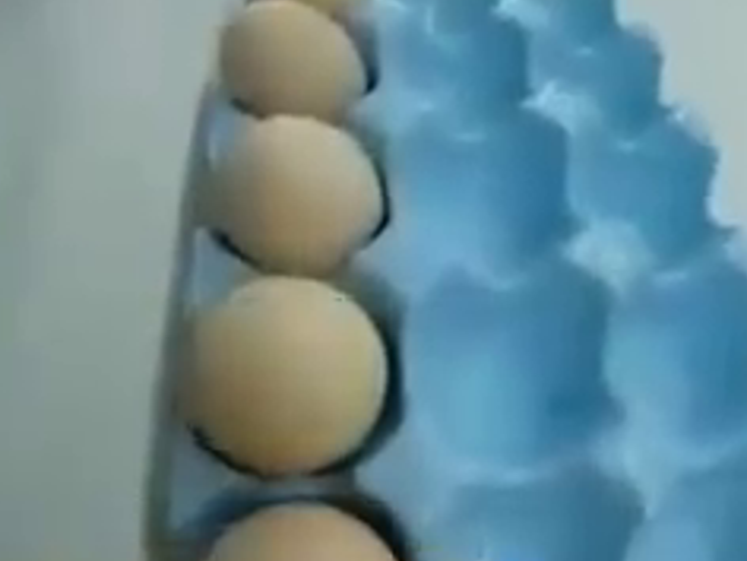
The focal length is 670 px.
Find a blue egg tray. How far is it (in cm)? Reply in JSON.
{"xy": [583, 438], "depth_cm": 12.9}
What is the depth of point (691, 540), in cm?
12.1
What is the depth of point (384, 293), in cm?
14.2
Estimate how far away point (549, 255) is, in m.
0.15
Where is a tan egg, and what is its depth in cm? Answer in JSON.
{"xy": [286, 359], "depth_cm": 12.1}
